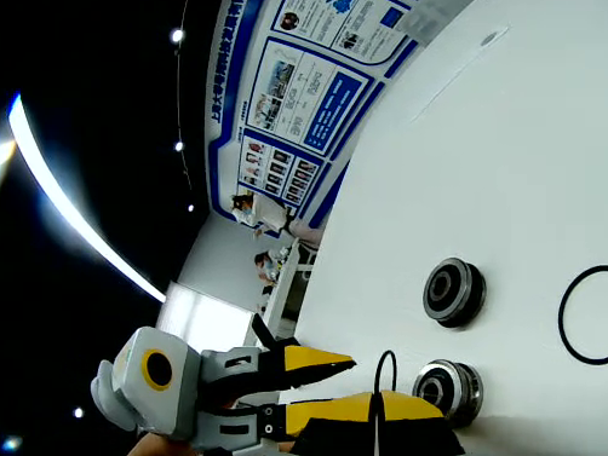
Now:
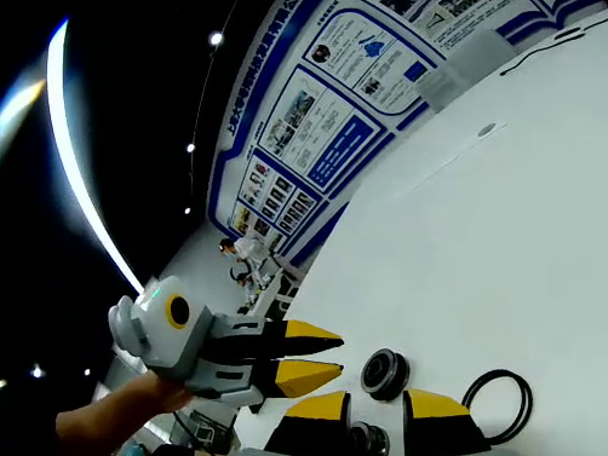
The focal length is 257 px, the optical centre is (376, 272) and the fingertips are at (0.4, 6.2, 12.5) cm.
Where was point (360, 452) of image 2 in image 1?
[447, 404]
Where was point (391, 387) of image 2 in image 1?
[468, 307]
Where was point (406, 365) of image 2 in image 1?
[480, 275]
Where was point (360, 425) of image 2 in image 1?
[439, 364]
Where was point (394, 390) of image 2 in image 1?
[471, 310]
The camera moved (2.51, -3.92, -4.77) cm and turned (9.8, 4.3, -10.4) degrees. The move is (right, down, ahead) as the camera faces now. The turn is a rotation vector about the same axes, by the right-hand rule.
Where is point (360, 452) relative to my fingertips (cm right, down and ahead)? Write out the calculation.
Same point in image 1: (447, 404)
Lens distortion: too large to triangulate
Depth by eye ≈ 15.1 cm
Right of the camera ≈ -1.2 cm
Down from the camera ≈ 13.0 cm
Offset = (right, down, depth) − fingertips = (-1.2, 13.0, 15.1) − (0.4, 6.2, 12.5) = (-1.6, 6.8, 2.6) cm
Between the fingers? no
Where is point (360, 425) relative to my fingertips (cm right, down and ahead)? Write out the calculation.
Same point in image 1: (439, 364)
Lens distortion: too large to triangulate
Depth by eye ≈ 17.1 cm
Right of the camera ≈ -1.3 cm
Down from the camera ≈ 11.7 cm
Offset = (right, down, depth) − fingertips = (-1.3, 11.7, 17.1) − (0.4, 6.2, 12.5) = (-1.7, 5.5, 4.6) cm
Between the fingers? no
